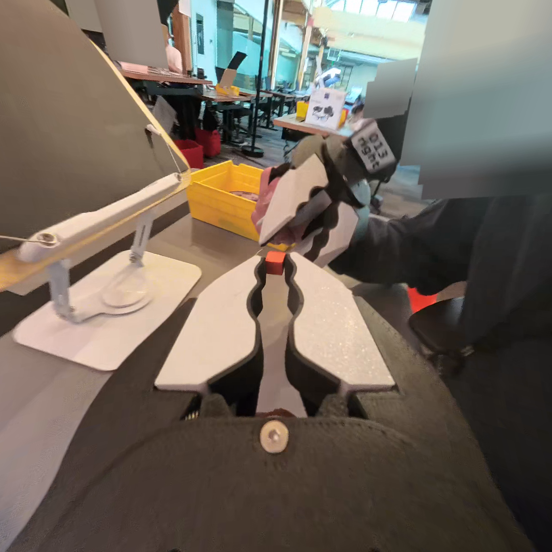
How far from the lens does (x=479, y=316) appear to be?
0.910ft

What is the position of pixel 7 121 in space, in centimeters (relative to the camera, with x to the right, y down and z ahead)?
(-23.9, -13.7, 20.6)

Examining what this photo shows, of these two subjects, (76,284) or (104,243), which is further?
(104,243)

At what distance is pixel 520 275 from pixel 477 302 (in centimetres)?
5.5

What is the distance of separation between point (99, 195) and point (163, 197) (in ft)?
0.266

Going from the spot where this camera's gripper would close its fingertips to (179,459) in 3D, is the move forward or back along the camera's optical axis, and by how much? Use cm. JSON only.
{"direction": "back", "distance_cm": 9.7}

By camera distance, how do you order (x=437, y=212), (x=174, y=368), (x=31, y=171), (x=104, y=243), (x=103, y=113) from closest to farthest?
(x=174, y=368) < (x=31, y=171) < (x=103, y=113) < (x=437, y=212) < (x=104, y=243)

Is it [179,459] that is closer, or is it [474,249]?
[179,459]

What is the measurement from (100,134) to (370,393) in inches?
14.73

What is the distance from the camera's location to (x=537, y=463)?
0.203 m

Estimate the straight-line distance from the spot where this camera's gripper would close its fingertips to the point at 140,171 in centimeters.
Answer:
26.8

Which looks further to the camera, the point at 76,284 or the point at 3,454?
the point at 76,284

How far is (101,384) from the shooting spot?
0.275m

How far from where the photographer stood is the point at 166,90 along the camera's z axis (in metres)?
2.085

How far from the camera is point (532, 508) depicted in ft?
0.667

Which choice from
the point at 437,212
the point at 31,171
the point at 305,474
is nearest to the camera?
the point at 305,474

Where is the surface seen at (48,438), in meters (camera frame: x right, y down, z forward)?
(-0.227, 0.161, 0.231)

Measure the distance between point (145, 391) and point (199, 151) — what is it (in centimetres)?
311.6

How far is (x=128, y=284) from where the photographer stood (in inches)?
15.12

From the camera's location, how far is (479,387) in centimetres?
26.2

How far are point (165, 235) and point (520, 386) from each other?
23.69 inches

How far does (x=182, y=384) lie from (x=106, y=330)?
1.111 ft

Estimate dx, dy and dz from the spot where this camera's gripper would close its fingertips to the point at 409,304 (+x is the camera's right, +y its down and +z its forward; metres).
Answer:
(0.275, 0.069, 0.333)

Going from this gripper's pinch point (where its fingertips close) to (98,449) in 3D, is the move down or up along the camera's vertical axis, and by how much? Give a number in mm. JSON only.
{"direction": "down", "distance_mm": 48}

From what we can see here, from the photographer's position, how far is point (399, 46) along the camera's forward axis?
491.1 cm

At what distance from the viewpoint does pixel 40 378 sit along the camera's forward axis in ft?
0.882

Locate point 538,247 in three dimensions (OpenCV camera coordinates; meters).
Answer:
(0.258, -0.028, 0.228)
